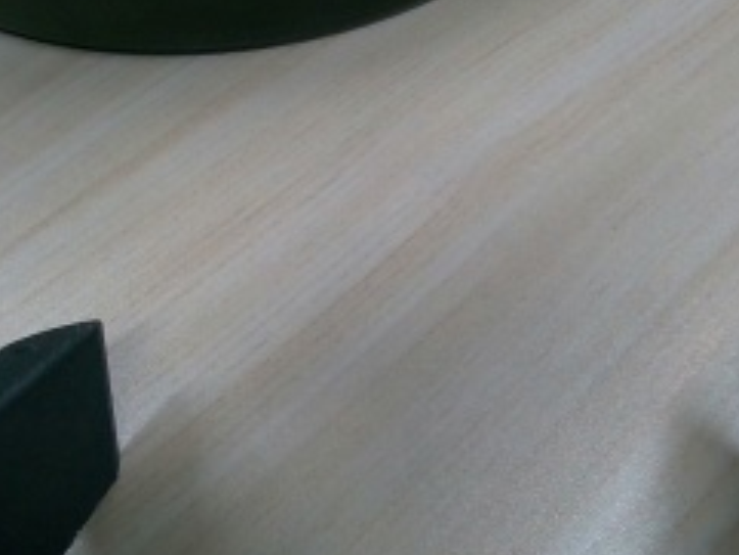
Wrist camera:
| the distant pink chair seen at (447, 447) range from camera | not visible |
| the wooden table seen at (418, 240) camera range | 122 millimeters |
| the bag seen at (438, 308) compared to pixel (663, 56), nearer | not visible |
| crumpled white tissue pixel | no crumpled white tissue in view |
